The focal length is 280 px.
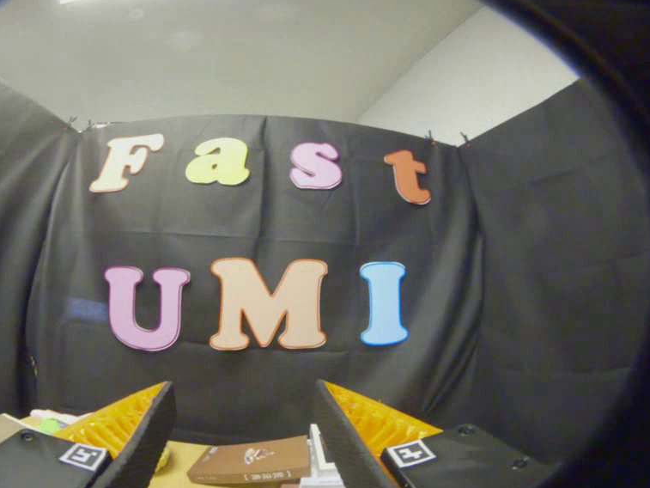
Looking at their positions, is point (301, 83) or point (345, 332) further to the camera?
point (301, 83)

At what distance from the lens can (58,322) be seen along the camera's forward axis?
0.591 m

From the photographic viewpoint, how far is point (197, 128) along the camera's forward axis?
1.006m

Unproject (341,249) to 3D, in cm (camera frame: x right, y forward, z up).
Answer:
(5.6, 94.3, -2.0)

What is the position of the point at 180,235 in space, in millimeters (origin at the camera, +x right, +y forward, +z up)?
(-461, 827, 40)

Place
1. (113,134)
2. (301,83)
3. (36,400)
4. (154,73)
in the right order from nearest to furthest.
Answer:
(36,400) → (113,134) → (154,73) → (301,83)

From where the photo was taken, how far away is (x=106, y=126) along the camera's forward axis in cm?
91.6

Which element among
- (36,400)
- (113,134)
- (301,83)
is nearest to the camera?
(36,400)

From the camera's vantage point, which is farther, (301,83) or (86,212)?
(301,83)

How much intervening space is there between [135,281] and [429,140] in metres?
1.438

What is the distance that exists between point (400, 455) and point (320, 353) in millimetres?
814

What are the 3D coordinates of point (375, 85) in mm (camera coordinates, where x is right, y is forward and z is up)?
(562, 2133, 1623)

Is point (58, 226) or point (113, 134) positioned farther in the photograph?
point (113, 134)

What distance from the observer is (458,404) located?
2.725 ft

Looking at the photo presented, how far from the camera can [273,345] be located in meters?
0.787

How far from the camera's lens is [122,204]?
2.683 feet

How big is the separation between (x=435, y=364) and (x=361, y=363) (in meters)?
0.282

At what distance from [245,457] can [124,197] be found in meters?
1.031

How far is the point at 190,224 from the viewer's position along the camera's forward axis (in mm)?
849

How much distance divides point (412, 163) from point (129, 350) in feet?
4.415

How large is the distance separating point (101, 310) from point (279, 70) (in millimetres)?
2250

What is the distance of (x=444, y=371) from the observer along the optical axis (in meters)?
0.845

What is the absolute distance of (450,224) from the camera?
1057 mm
